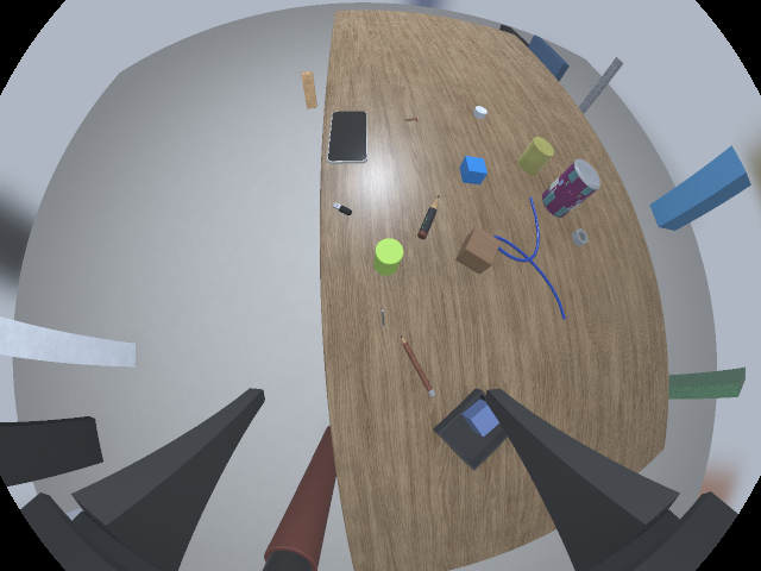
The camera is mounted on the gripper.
Question: What's the offset between my fingertips and the tray at (467, 435), per axis of my own frame, in metres? Leave out the unit. Use signs: + is left and down and forward.
Answer: -0.134, +0.200, +0.212

Question: How far to the side of the end effector does the pencil at (417, 366) lie, in metres? Leave out the unit. Positive means left.
Answer: -0.058

Question: How far is the plug at (343, 208) from me, looking through this camera, in metres? Leave out the unit.
Answer: 0.398

Question: In gripper coordinates, how is the cube at (478, 250) offset from the fingertips, in metres? Leave out the unit. Count left and down and forward as positive.
Answer: -0.147, -0.066, +0.268

Question: Work out how much the end effector should move sideways and vertically to point at the cube at (473, 170). In metres, please. Leave out the unit. Positive means left and down.
Answer: -0.170, -0.208

Question: Relative to the hand, does the plug at (343, 208) fall on the left or right?
Answer: left

